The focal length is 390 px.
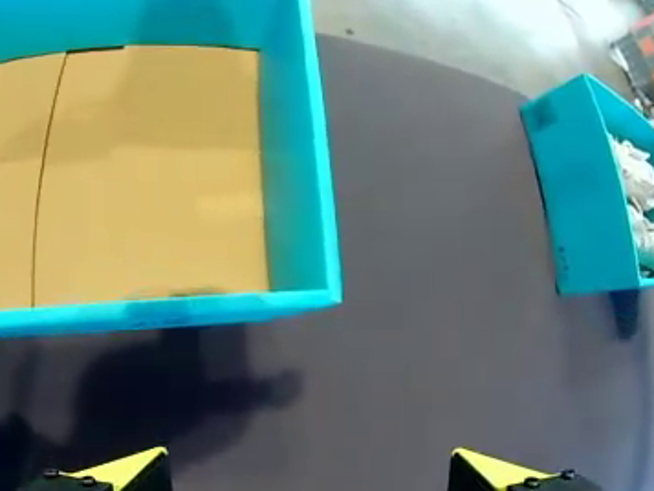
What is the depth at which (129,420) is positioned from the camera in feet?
0.885

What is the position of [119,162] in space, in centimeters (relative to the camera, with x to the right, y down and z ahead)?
(-18.3, -8.2, 30.9)

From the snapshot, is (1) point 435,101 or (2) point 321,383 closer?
(2) point 321,383

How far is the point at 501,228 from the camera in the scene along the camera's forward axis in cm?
46.4

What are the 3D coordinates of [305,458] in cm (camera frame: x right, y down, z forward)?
(-1.9, 19.4, 31.5)

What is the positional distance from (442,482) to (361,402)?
149 millimetres

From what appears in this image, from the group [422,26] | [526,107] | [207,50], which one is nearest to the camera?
[207,50]

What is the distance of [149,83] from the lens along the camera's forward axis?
0.333m

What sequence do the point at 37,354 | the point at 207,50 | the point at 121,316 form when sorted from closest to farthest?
1. the point at 121,316
2. the point at 37,354
3. the point at 207,50

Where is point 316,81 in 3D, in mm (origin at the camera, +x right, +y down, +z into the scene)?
(-6, -108, 237)

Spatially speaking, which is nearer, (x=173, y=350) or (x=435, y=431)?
(x=173, y=350)

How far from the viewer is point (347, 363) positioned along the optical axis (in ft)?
1.150

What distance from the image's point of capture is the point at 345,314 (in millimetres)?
361

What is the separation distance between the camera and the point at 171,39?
0.341m

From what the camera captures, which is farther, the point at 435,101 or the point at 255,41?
the point at 435,101

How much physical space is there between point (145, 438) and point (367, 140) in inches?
14.49

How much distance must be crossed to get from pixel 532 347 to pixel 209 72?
502mm

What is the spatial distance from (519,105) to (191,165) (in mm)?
507

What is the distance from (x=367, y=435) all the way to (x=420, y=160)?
30.6 cm

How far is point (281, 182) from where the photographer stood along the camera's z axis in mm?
294

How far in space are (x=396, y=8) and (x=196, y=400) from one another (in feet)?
6.550

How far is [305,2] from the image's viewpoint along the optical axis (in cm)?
25.4

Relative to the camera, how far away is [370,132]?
41.8cm
